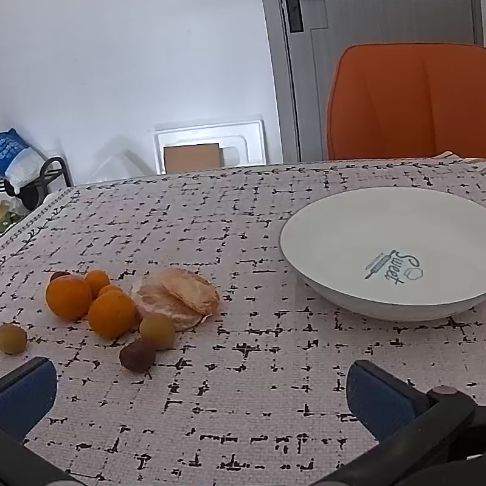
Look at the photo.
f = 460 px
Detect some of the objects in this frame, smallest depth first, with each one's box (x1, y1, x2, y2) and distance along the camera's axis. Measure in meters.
1. small brown round fruit: [119, 339, 156, 374]; 0.308 m
2. small brown round fruit: [139, 314, 176, 350]; 0.324 m
3. orange fruit: [88, 292, 137, 339]; 0.339 m
4. orange fruit: [45, 275, 92, 321]; 0.372 m
5. orange fruit: [85, 270, 111, 298]; 0.406 m
6. cardboard box: [164, 143, 223, 173]; 1.889 m

